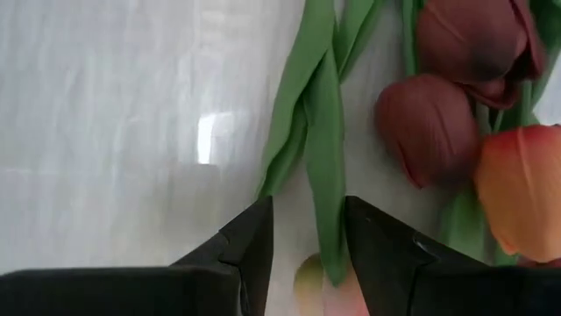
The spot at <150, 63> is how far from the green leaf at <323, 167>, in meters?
0.087 meters
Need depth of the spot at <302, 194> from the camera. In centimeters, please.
12.7 centimeters
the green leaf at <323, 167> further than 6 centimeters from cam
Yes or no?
Yes
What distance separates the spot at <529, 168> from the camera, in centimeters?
9.6 centimeters
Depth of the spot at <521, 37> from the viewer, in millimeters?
96 millimeters
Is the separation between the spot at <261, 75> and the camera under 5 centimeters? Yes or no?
No
